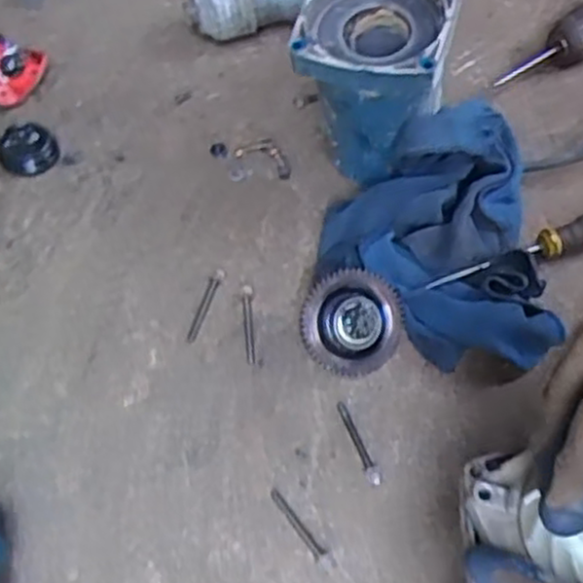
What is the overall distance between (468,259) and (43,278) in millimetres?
287

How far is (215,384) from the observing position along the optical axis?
1.584 feet

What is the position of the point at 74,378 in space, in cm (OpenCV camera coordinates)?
(-13.7, 5.5, 49.0)

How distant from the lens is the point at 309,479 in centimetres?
45.1

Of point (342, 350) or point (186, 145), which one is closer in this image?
point (342, 350)

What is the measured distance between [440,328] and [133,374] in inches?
7.71

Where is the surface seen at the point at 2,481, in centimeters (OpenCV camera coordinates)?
(-16.9, 11.1, 45.7)

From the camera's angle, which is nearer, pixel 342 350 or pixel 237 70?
pixel 342 350

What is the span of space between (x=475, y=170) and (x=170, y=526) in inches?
11.58

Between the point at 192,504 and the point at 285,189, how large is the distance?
23.6 cm

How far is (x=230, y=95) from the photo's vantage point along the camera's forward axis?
0.614 meters

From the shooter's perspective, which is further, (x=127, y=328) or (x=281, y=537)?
(x=127, y=328)

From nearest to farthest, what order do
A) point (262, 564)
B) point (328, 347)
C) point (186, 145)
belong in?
1. point (262, 564)
2. point (328, 347)
3. point (186, 145)

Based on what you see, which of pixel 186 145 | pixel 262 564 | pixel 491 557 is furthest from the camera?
pixel 186 145

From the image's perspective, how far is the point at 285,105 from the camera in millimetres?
600

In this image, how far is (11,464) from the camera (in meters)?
0.462

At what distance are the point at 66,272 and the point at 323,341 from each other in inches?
7.41

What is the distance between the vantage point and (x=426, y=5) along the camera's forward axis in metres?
0.473

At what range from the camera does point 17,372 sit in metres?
0.493

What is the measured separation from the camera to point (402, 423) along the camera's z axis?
0.466 meters

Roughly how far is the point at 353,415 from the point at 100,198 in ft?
0.806

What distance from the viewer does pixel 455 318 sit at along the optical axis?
1.554ft

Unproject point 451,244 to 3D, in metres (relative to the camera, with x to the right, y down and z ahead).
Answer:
(0.103, -0.030, 0.490)
